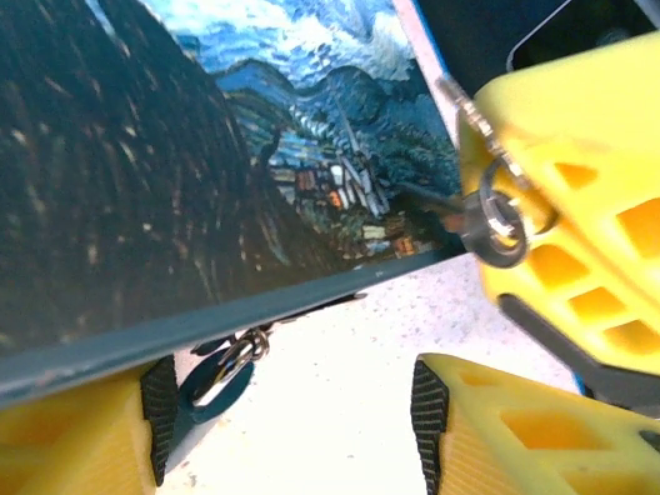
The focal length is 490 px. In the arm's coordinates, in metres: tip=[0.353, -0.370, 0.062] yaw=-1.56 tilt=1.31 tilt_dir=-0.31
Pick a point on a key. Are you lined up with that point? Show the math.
Key: pixel (489, 131)
Going straight down, the gripper lands at: (139, 420)
Error right in the picture ≈ -0.010 m, after correcting for the viewing angle (in raw pixels, the point is right of the landing spot)
Error up in the picture ≈ 0.025 m
Picture right, in the arm's axes = (cos(yaw), sin(yaw)) = (cos(-1.56), sin(-1.56)) = (0.011, -1.000)
Picture up, in the arm's axes = (-sin(yaw), cos(yaw)) = (1.000, 0.011)
Move = error right × picture right + error up × picture up = -0.010 × (0.011, -1.000) + 0.025 × (1.000, 0.011) = (0.025, 0.010) m
New position = tip + move = (0.353, -0.370) + (0.025, 0.010) = (0.378, -0.360) m
Distance to move = √(0.025² + 0.010²) = 0.027 m
Lined up (within 0.02 m)? 0.027 ≥ 0.02, so no
